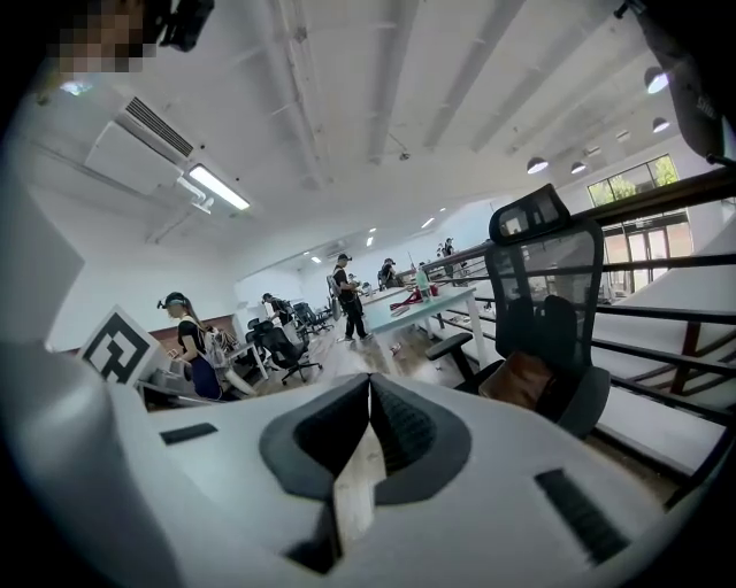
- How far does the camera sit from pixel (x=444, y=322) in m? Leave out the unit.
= 2.14
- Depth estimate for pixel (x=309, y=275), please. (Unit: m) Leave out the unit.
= 5.21
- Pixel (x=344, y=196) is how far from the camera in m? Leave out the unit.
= 3.44
